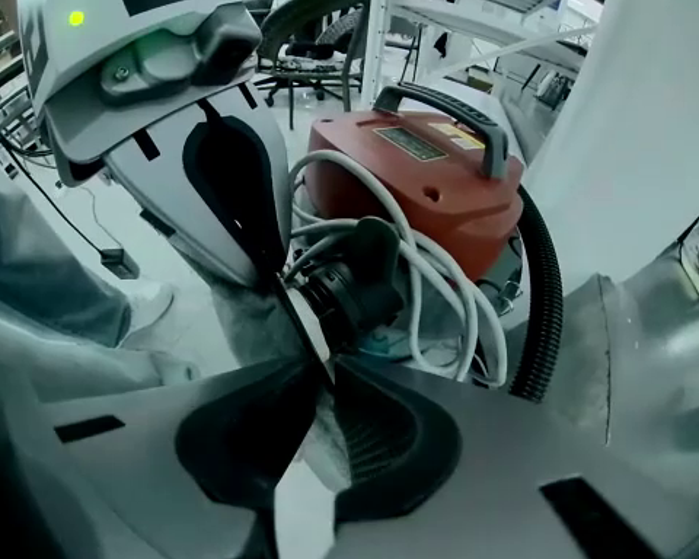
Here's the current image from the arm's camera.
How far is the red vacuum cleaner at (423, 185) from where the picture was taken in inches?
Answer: Approximately 5.2 in.
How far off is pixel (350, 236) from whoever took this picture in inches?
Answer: Approximately 5.6 in.
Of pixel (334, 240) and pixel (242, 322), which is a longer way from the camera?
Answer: Pixel (334, 240).
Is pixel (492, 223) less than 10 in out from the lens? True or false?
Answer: True.
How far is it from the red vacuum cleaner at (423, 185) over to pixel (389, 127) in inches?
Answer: Approximately 3.8 in.
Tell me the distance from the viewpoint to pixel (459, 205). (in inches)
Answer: Approximately 5.1 in.
